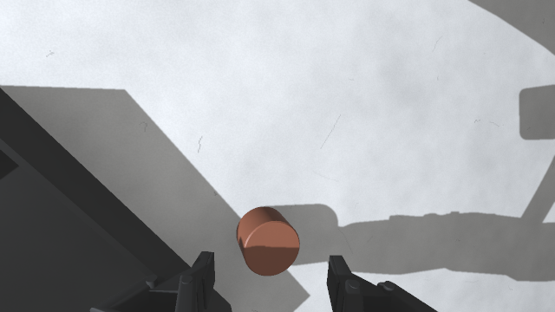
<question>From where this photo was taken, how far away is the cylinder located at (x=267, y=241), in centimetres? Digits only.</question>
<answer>15.8</answer>
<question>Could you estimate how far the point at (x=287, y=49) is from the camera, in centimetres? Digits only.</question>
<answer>17.0</answer>
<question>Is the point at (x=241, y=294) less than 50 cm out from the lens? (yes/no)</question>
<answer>yes</answer>
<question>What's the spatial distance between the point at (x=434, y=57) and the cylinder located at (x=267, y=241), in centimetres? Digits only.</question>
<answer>17.0</answer>
